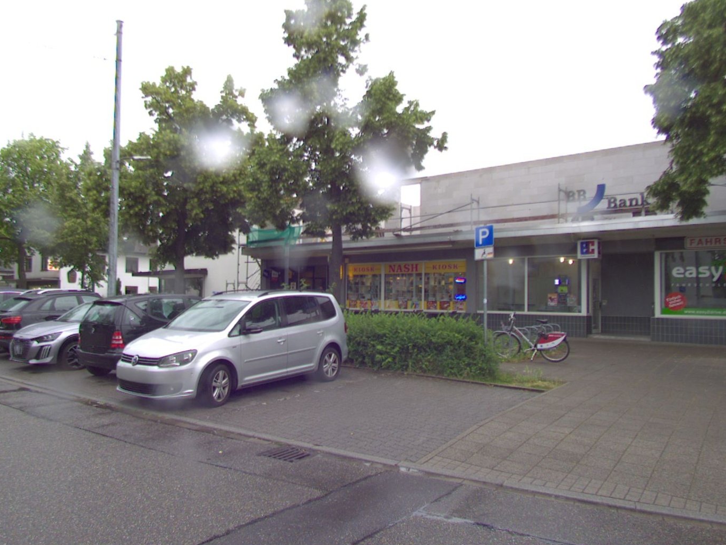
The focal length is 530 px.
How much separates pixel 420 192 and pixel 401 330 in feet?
42.0

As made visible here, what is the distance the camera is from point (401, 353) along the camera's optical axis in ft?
34.9

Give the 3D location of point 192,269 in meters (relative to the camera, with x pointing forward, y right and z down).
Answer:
(37.27, -12.30, -0.18)

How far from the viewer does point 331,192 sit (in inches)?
735

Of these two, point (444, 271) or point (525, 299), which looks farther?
point (525, 299)

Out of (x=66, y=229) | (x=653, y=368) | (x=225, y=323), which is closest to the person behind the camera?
(x=225, y=323)

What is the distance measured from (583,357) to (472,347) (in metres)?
4.55

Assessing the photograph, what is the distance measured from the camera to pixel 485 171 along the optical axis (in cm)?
2107

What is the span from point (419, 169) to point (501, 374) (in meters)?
9.89

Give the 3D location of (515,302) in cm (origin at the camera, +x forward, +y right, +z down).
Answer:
(2082, 576, 111)

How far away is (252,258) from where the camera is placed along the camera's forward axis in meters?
27.5

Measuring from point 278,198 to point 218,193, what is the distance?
16.2 feet

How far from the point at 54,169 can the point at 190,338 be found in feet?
106

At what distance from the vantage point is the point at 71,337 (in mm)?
8976

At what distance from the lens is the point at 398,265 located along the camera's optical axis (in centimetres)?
2362

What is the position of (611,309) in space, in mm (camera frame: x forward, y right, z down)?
(20154, 8950, 1308)

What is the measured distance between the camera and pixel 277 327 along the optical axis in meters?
9.02

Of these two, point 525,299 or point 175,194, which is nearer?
point 175,194

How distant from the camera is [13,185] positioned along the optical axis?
31.8 m

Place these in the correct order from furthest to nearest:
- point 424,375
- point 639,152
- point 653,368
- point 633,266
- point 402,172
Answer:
point 633,266
point 639,152
point 402,172
point 653,368
point 424,375

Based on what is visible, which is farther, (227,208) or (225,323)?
(227,208)

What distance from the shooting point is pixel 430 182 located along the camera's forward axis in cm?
2237

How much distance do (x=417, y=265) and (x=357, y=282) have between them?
3487 mm
